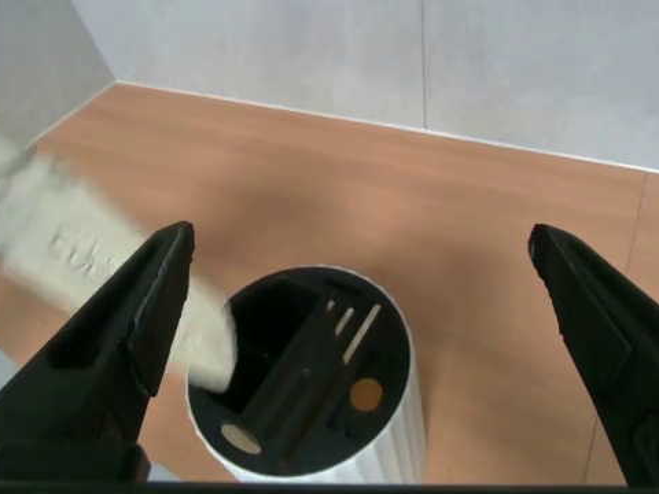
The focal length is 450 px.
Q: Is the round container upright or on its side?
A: The round container is standing upright.
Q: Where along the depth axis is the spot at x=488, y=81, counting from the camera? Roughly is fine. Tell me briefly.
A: About 65cm from the camera.
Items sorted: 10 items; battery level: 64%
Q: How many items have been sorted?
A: 10 items
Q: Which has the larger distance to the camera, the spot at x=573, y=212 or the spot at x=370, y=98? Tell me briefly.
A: the spot at x=370, y=98
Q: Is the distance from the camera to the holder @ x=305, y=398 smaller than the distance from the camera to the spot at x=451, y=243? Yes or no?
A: Yes
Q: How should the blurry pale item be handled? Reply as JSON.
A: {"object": "blurry pale item with printed lettering", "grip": "gentle but secure", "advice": "Move it slowly and avoid squeezing hard, since its material is unclear."}
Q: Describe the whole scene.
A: A round white container with ribbed sides and a black, divided top stands on a wood-look surface in front of pale grey panels. A blurry pale item with printed lettering is at the left, overlapping the container's edge. Two dark gripper fingers reach in from the sides.
